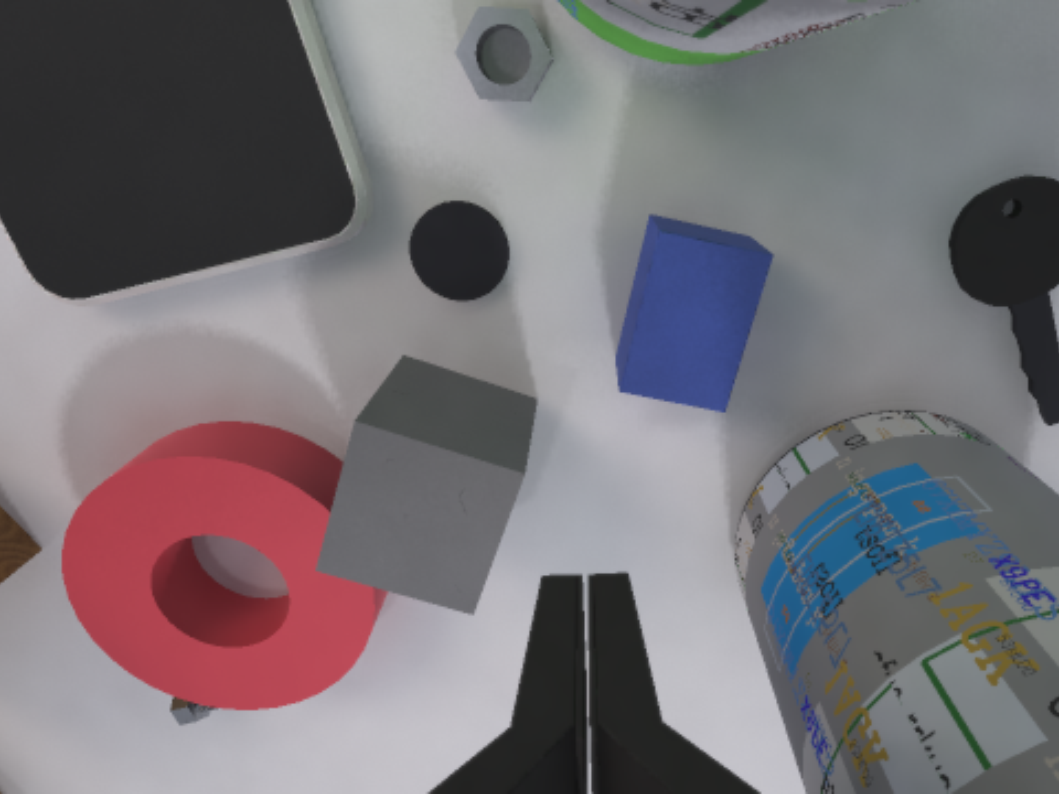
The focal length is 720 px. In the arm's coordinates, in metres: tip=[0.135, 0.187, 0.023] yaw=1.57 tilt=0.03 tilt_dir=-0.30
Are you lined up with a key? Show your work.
Key: at (1022, 270)
Going straight down, the gripper lands at: (586, 432)
Gap right in the picture ≈ 0.098 m
Gap up in the picture ≈ 0.038 m
Picture right, in the arm's axes = (cos(yaw), sin(yaw)) = (cos(1.57), sin(1.57)) = (0.001, 1.000)
Picture up, in the arm's axes = (-sin(yaw), cos(yaw)) = (-1.000, 0.001)
Move = gap right * picture right + gap up * picture up = 0.098 * (0.001, 1.000) + 0.038 * (-1.000, 0.001) = (-0.038, 0.098) m
Target = tip + move = (0.135, 0.187) + (-0.038, 0.098) = (0.097, 0.285) m
Distance to move = sqrt((-0.038)^2 + 0.098^2) = 0.105 m
Lined up (within 0.02 m)? 0.105 >= 0.02, so no
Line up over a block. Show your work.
Block: at (429, 486)
Going straight down, the gripper lands at: (586, 432)
Gap right in the picture ≈ -0.030 m
Gap up in the picture ≈ 0.008 m, ignoring height (the point only appears below the landing spot because of the viewpoint)
Picture right, in the arm's axes = (cos(yaw), sin(yaw)) = (cos(1.57), sin(1.57)) = (0.001, 1.000)
Picture up, in the arm's axes = (-sin(yaw), cos(yaw)) = (-1.000, 0.001)
Move = gap right * picture right + gap up * picture up = -0.030 * (0.001, 1.000) + 0.008 * (-1.000, 0.001) = (-0.008, -0.030) m
Target = tip + move = (0.135, 0.187) + (-0.008, -0.030) = (0.127, 0.157) m
Distance to move = sqrt((-0.008)^2 + (-0.030)^2) = 0.031 m
Lined up before moving (within 0.02 m)? 0.031 >= 0.02, so no
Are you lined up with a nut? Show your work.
Nut: at (475, 49)
Going straight down, the gripper lands at: (586, 432)
Gap right in the picture ≈ -0.018 m
Gap up in the picture ≈ 0.085 m
Picture right, in the arm's axes = (cos(yaw), sin(yaw)) = (cos(1.57), sin(1.57)) = (0.001, 1.000)
Picture up, in the arm's axes = (-sin(yaw), cos(yaw)) = (-1.000, 0.001)
Move = gap right * picture right + gap up * picture up = -0.018 * (0.001, 1.000) + 0.085 * (-1.000, 0.001) = (-0.085, -0.018) m
Target = tip + move = (0.135, 0.187) + (-0.085, -0.018) = (0.050, 0.169) m
Distance to move = sqrt((-0.085)^2 + (-0.018)^2) = 0.087 m
Lined up (within 0.02 m)? 0.087 >= 0.02, so no
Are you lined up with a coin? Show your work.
Coin: at (460, 250)
Going straight down, the gripper lands at: (586, 432)
Gap right in the picture ≈ -0.026 m
Gap up in the picture ≈ 0.046 m
Picture right, in the arm's axes = (cos(yaw), sin(yaw)) = (cos(1.57), sin(1.57)) = (0.001, 1.000)
Picture up, in the arm's axes = (-sin(yaw), cos(yaw)) = (-1.000, 0.001)
Move = gap right * picture right + gap up * picture up = -0.026 * (0.001, 1.000) + 0.046 * (-1.000, 0.001) = (-0.046, -0.026) m
Target = tip + move = (0.135, 0.187) + (-0.046, -0.026) = (0.089, 0.161) m
Distance to move = sqrt((-0.046)^2 + (-0.026)^2) = 0.053 m
Lined up (within 0.02 m)? 0.053 >= 0.02, so no
